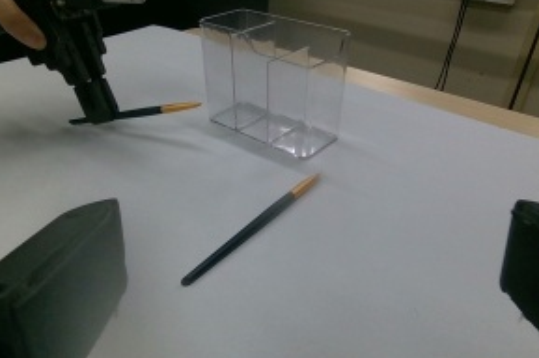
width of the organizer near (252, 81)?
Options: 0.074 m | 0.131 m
0.131 m
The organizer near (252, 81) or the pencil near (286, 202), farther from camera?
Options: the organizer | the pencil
the organizer
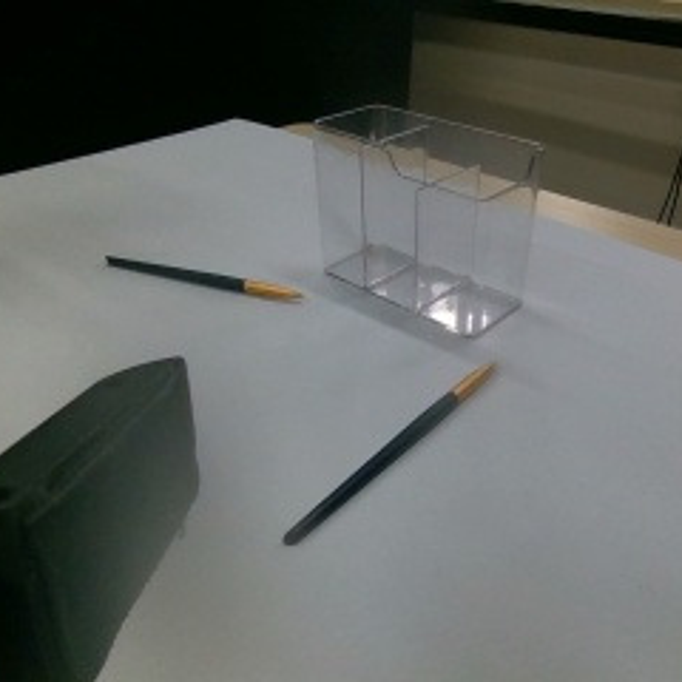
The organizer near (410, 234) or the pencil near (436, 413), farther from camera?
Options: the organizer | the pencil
the organizer
